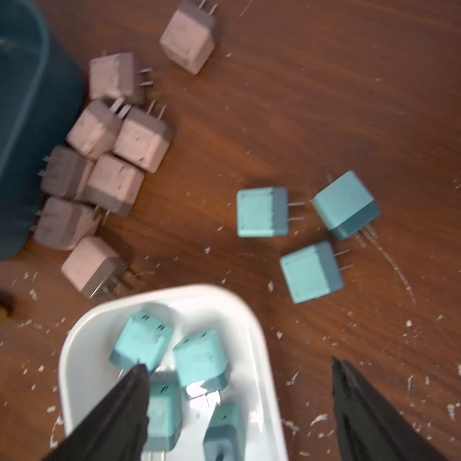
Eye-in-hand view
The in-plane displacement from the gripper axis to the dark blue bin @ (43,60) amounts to 6.1 inches left and 4.4 inches up.
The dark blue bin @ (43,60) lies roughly 10.6 inches from the fingertips.
